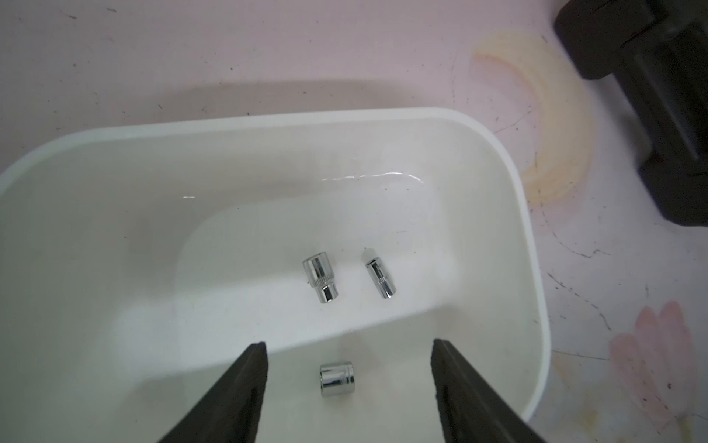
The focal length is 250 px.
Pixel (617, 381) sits 21.1 centimetres from the camera.
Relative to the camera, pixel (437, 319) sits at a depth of 17.9 centimetres.
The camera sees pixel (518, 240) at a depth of 13.7 centimetres.
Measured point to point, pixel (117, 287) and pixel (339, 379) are 14.3 centimetres apart.
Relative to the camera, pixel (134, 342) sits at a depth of 14.1 centimetres.
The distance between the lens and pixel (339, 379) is 16.2 centimetres.
